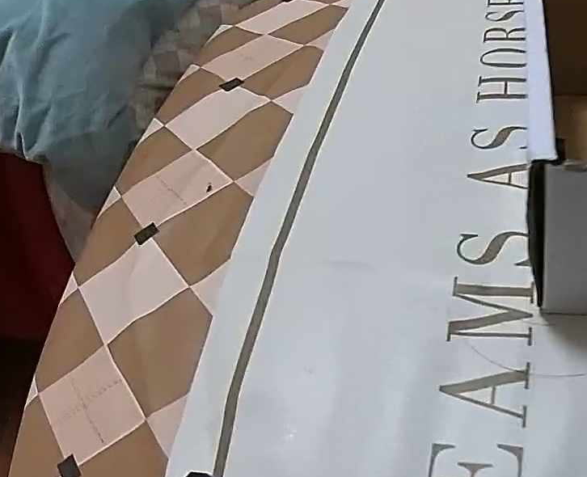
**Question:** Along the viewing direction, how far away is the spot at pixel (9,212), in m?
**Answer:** 0.416 metres.

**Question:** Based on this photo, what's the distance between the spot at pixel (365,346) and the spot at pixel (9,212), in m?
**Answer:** 0.396 metres.

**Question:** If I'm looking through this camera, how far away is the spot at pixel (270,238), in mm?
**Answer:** 214 millimetres.

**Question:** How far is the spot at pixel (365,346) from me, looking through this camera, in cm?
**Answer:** 16.5 centimetres.

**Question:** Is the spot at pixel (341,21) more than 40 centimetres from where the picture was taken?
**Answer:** No.

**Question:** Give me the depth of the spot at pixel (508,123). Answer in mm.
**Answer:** 203 millimetres.

